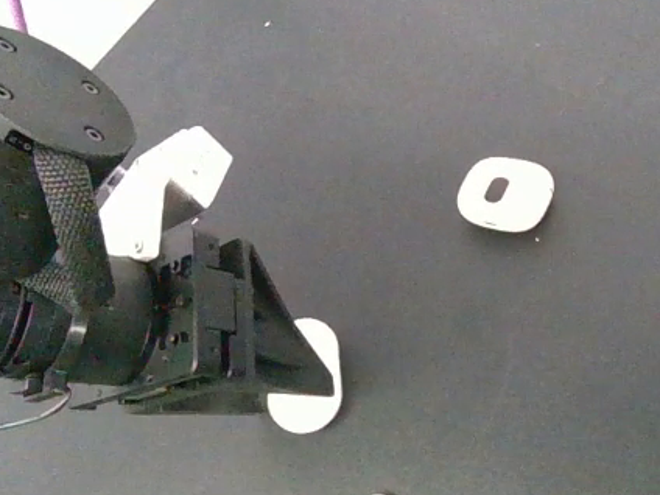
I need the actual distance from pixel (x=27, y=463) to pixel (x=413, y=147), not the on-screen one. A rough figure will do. About 323 mm.
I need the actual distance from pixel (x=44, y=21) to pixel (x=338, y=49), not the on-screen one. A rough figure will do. About 352 mm.
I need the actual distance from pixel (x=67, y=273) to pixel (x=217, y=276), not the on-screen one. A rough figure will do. About 71 mm.
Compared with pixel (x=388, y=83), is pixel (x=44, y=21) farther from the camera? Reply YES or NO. YES
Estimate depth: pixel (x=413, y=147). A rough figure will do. About 462 mm.
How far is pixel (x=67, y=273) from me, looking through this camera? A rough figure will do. About 226 mm from the camera.
